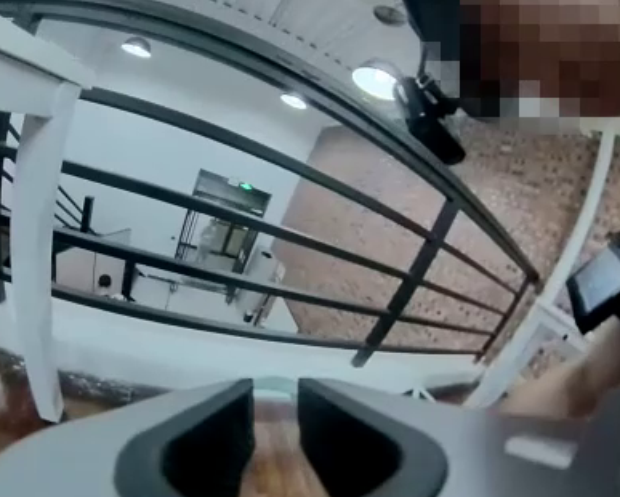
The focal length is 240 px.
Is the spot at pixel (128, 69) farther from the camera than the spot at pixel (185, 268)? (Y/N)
Y
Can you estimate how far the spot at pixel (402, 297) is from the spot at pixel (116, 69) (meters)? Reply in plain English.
6.03 m or so.
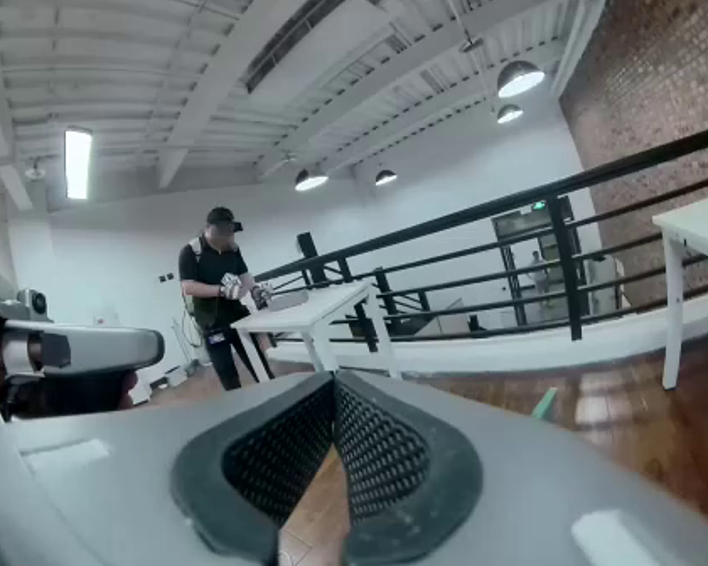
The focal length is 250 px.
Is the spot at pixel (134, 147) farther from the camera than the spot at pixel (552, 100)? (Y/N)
N
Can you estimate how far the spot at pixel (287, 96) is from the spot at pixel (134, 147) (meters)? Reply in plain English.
2.11 m or so.
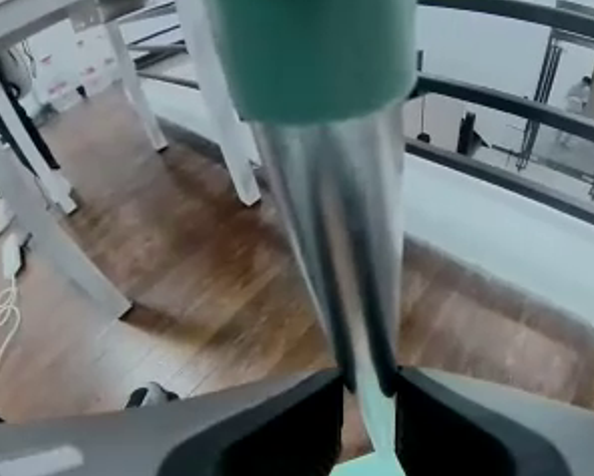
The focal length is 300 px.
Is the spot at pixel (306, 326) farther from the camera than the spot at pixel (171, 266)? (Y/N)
N
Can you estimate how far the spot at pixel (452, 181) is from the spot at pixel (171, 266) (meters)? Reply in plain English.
0.84 m or so.
